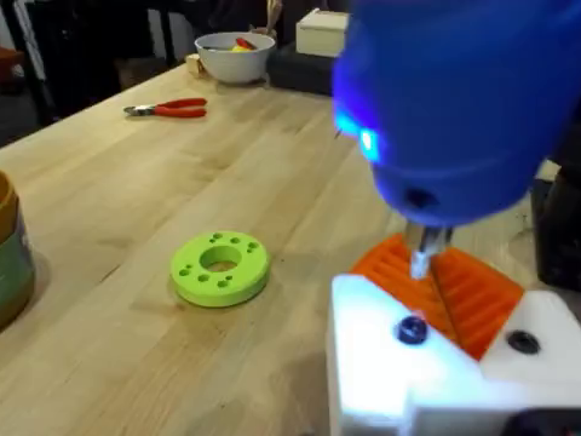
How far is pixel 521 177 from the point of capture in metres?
0.078

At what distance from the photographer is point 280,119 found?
72.9 centimetres

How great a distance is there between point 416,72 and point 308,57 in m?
0.800

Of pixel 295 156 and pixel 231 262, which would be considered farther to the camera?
pixel 295 156

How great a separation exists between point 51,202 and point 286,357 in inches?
13.77

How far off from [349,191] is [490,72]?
0.480 m

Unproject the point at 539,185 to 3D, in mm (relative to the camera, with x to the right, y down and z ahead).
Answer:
(310, -40, 536)

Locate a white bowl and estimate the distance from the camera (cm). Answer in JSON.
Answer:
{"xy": [234, 55], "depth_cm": 79.3}

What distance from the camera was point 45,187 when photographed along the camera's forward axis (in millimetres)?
550

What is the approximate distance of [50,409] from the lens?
307 mm

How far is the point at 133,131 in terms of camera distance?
2.250 ft

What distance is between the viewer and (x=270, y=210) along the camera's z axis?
50.6cm

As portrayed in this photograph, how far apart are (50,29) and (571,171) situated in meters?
2.191

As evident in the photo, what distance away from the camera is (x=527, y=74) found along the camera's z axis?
0.201 feet

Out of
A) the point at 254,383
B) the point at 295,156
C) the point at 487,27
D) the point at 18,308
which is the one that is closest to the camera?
the point at 487,27

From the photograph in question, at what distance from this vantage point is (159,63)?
2.512 meters

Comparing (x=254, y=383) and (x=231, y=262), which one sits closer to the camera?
(x=254, y=383)

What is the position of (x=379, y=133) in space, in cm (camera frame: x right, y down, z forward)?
(1.6, -1.5, 7.8)
